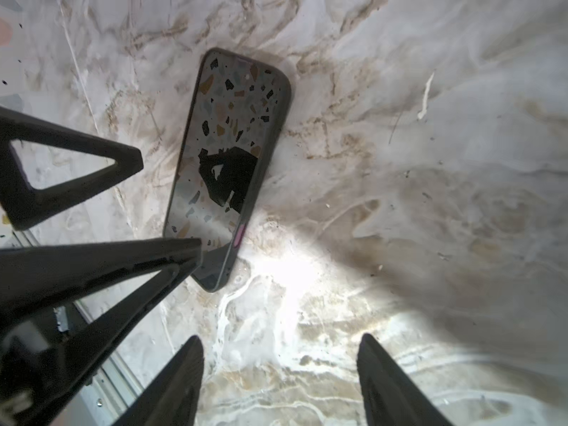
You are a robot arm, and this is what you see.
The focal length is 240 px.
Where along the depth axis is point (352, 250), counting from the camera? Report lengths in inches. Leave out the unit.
5.1
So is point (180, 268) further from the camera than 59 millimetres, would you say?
Yes.
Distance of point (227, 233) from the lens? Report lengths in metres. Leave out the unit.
0.168
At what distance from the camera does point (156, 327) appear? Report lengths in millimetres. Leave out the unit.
236
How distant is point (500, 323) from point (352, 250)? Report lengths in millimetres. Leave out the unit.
64
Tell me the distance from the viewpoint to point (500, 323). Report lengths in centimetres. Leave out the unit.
9.9
